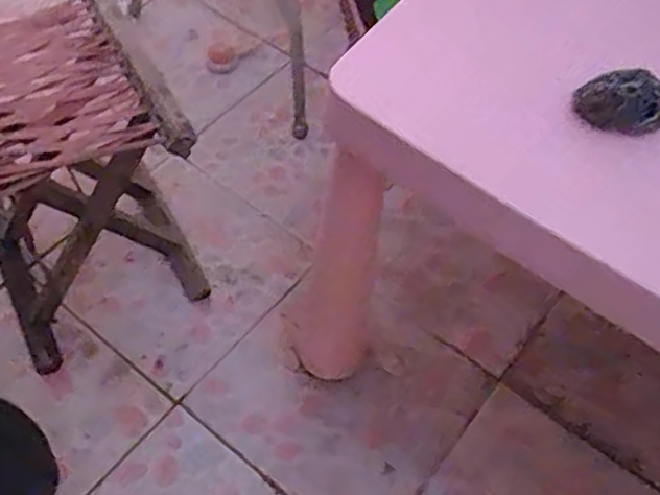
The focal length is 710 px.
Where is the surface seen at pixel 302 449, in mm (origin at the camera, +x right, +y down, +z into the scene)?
(-34, 247, 865)

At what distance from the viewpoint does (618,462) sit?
90.1cm

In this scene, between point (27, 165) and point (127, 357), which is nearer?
point (27, 165)

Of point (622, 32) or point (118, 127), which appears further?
point (622, 32)

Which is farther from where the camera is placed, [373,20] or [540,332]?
[373,20]

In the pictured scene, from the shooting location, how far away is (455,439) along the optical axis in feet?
2.968

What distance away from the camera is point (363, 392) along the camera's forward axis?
0.920 metres

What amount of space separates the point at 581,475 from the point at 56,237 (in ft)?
2.301

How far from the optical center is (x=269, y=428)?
87.4 cm

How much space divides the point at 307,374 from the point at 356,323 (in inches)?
4.24

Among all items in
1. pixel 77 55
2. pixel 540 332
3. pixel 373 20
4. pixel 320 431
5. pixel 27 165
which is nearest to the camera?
pixel 27 165

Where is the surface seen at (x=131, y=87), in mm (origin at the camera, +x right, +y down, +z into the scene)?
(-212, -171, 747)

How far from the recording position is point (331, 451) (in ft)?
2.847

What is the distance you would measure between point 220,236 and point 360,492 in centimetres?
40.5

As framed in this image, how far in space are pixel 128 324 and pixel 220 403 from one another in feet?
0.561

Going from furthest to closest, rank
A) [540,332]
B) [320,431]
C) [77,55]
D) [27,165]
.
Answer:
1. [540,332]
2. [320,431]
3. [77,55]
4. [27,165]

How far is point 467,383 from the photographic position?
3.132 feet

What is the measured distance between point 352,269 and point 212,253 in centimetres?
20.1

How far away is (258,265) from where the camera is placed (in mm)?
999

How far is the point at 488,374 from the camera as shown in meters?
0.968

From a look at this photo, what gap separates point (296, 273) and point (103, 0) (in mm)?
431

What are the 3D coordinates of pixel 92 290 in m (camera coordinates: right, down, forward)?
(-0.326, 0.060, 0.957)

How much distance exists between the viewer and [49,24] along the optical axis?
0.801 metres
